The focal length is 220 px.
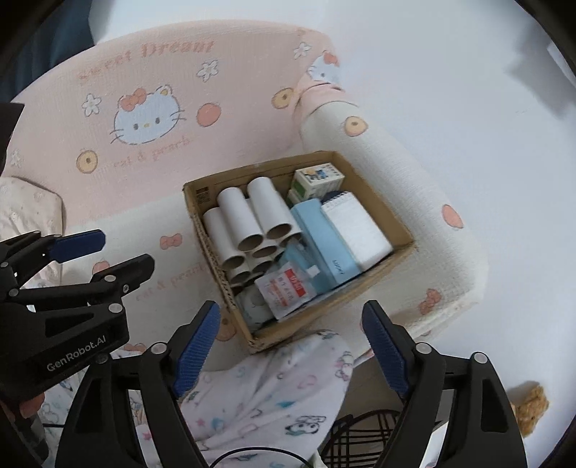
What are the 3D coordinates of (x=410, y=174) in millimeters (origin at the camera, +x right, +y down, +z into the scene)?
(233, -126, 360)

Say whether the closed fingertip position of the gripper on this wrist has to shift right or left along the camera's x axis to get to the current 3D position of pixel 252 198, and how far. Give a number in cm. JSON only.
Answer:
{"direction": "left", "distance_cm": 5.9}

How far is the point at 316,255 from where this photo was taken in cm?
36.4

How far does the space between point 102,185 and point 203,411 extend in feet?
1.840

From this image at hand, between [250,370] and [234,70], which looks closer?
[250,370]

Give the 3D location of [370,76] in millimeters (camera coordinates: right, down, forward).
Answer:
(205, -404, 408)

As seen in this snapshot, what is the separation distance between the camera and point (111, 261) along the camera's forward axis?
419 mm

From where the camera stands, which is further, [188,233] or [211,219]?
[188,233]

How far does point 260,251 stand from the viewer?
36.4 cm

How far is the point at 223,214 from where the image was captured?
350 mm

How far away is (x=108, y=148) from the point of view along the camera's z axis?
38.0 cm

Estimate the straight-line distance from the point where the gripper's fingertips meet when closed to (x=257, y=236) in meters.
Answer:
0.222

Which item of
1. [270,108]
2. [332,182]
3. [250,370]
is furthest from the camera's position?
[270,108]

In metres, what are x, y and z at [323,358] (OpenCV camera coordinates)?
(0.054, 0.179, 0.302)

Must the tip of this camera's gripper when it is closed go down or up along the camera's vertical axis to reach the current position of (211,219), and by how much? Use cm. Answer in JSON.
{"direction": "up", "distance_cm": 7.2}

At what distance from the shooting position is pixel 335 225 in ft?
1.215

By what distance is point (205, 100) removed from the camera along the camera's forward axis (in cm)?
45.1

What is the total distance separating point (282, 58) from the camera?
45.3cm

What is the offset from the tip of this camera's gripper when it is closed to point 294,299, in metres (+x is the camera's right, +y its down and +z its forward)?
(0.010, 0.058, 0.223)

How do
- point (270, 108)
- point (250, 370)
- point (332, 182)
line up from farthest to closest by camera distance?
point (270, 108) > point (332, 182) > point (250, 370)

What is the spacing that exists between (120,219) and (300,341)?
1.772 ft

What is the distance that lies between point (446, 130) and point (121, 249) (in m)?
0.826

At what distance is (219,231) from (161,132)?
1.167ft

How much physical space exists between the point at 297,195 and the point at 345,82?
0.358 m

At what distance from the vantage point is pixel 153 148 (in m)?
0.470

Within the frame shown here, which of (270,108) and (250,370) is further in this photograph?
(270,108)

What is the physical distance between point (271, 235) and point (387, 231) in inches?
8.03
